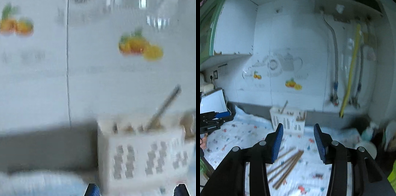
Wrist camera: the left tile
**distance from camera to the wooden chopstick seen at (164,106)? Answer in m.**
0.479

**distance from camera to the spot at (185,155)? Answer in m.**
0.413

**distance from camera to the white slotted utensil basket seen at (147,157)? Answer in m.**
0.384

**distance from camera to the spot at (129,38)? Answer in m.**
0.435

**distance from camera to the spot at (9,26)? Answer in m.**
0.372

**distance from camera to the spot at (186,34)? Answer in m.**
0.461

